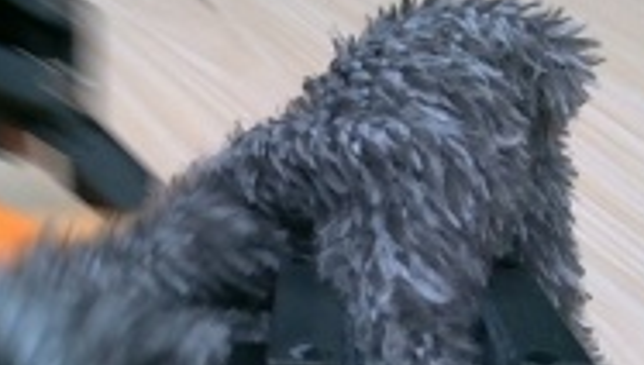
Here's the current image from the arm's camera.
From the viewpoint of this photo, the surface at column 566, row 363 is 7 centimeters away.
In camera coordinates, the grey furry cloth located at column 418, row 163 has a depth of 9 centimeters.
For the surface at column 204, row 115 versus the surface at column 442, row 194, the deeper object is the surface at column 204, row 115.
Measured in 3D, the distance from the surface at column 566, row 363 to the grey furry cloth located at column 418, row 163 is 3 centimeters.
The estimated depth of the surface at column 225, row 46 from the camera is 40 centimeters.
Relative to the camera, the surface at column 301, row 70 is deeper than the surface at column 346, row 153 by 30 centimeters.
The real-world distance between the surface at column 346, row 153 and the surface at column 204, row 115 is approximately 27 centimeters.
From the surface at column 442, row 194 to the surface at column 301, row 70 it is 31 centimeters.
